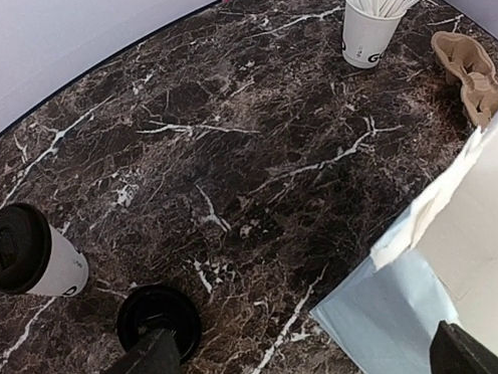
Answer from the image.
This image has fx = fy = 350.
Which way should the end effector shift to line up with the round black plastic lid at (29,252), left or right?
Left.
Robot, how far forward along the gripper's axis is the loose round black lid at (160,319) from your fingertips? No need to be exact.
16 centimeters.
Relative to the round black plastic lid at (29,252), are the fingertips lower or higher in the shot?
Lower.
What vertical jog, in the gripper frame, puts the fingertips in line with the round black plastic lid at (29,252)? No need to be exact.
7 centimeters down.
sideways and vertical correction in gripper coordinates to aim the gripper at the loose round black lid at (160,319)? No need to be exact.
15 centimeters to the left and 19 centimeters down.
